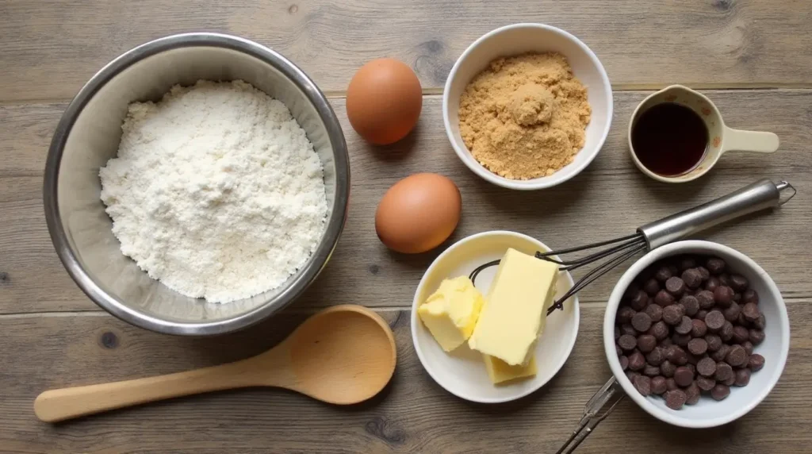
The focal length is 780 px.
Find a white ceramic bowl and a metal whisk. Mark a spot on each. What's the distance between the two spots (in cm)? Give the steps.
White ceramic bowl: pixel (766, 348), depth ≈ 51.5 cm
Metal whisk: pixel (661, 233), depth ≈ 52.6 cm
Gap across the image ≈ 10.1 cm
Depth gap = 52.6 - 51.5 = 1.1 cm
Straight-line distance = sqrt(gap across the image^2 + depth gap^2) = sqrt(10.1^2 + 1.1^2) = 10.2 cm
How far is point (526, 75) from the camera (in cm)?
53.4
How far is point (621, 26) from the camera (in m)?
0.56
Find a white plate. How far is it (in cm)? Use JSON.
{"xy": [469, 360], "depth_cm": 53.8}
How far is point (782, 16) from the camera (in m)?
0.56
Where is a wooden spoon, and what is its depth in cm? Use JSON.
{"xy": [295, 365], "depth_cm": 53.8}
